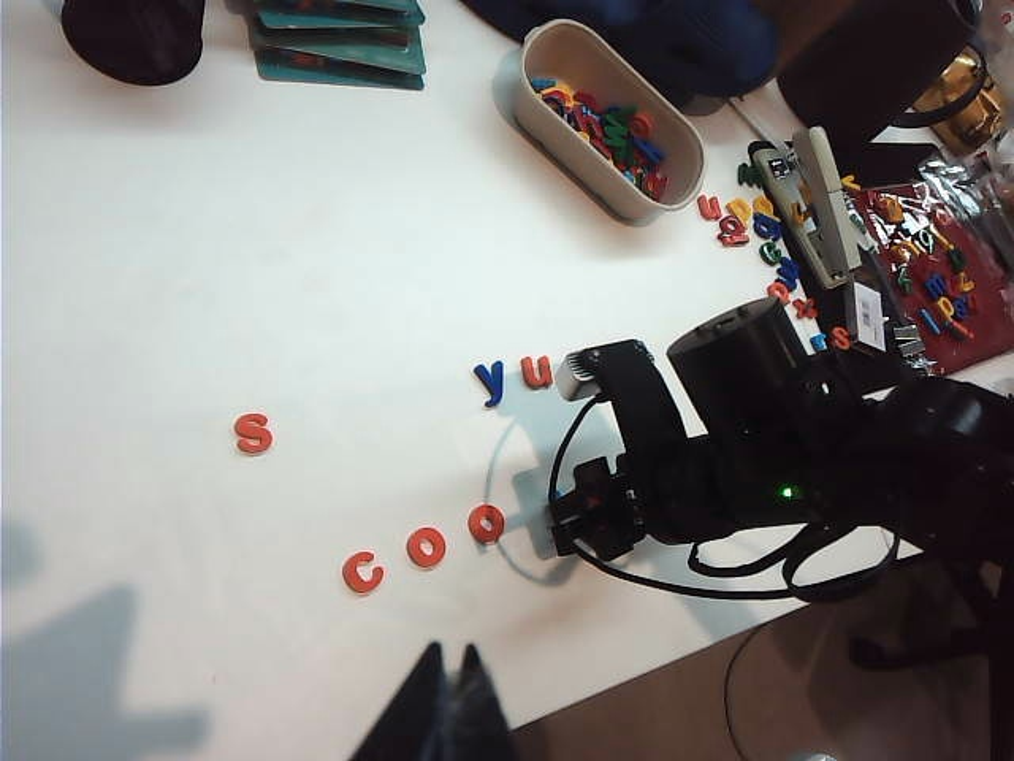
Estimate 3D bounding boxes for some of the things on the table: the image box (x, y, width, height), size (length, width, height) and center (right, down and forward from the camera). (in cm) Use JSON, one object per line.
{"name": "beige plastic container", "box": [513, 19, 192, 205], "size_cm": [19.2, 11.5, 4.0], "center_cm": [8.6, -22.0, 63.0]}

